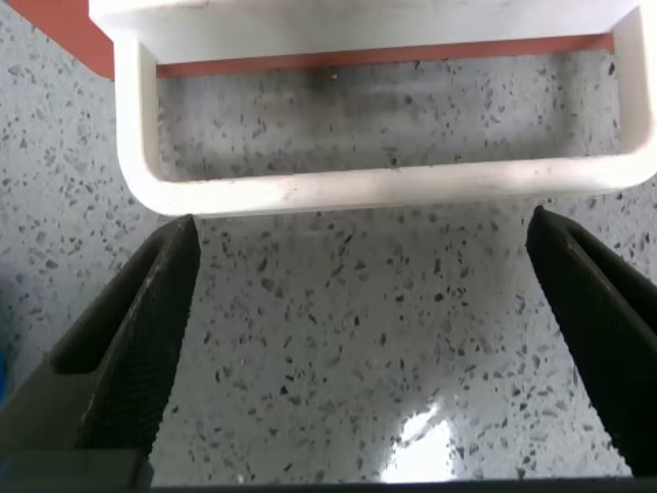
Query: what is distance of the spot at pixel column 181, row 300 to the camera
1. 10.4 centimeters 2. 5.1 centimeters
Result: 1
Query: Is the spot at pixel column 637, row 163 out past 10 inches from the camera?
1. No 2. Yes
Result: 1
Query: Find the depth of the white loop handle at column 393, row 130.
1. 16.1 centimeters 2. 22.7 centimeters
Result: 1
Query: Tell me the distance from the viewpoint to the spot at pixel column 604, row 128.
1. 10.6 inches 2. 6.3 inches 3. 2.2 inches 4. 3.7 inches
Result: 2
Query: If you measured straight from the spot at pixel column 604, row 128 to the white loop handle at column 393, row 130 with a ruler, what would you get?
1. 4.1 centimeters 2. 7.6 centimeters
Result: 2
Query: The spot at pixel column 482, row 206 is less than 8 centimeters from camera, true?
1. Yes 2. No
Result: 2
